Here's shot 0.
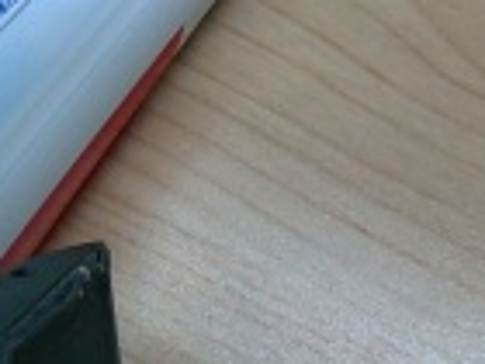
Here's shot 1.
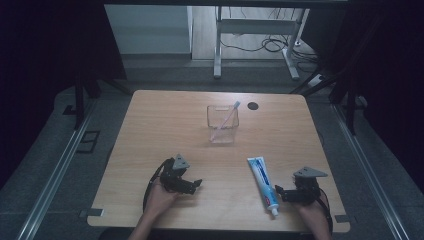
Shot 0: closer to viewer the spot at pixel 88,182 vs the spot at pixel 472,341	the spot at pixel 472,341
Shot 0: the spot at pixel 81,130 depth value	4 inches
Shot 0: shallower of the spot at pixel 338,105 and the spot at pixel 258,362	the spot at pixel 258,362
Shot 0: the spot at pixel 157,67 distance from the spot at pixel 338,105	1 inch
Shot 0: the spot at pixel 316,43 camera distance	5 inches
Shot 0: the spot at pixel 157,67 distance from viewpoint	5 inches
